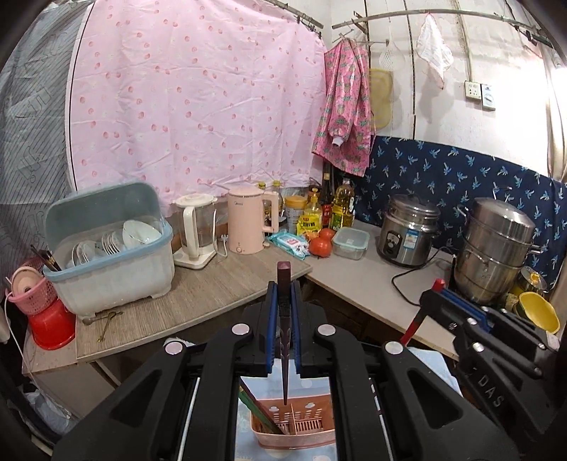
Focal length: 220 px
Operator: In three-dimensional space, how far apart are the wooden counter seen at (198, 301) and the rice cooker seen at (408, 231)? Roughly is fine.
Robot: approx. 75 centimeters
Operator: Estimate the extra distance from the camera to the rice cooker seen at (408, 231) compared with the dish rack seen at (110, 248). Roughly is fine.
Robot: approx. 24 centimeters
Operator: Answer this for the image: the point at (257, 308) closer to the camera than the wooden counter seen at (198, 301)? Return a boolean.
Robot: true
